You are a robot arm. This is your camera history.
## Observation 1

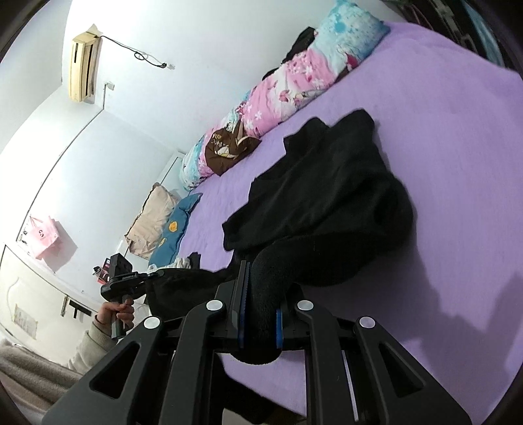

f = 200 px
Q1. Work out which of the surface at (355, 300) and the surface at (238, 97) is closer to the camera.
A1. the surface at (355, 300)

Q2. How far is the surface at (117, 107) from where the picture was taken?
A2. 146.3 centimeters

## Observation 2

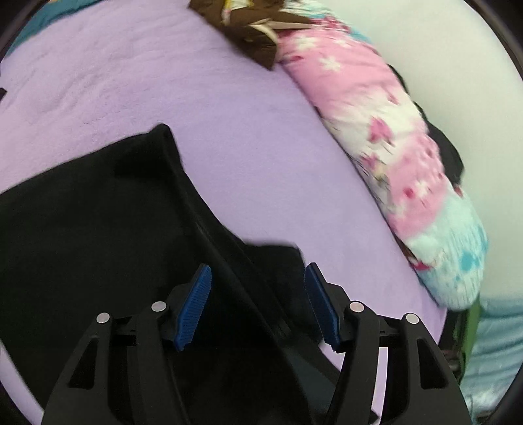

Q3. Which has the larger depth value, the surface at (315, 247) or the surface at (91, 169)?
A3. the surface at (315, 247)

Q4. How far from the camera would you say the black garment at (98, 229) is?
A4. 14.5 centimeters

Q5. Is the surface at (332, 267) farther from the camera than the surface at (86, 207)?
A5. yes

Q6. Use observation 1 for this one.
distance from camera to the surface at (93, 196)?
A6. 141.9 centimeters

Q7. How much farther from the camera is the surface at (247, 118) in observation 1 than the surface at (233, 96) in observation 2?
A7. 70.3 centimeters

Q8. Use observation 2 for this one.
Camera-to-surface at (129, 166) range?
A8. 16.5 centimeters

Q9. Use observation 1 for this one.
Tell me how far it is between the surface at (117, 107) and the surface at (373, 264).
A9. 238.1 centimeters

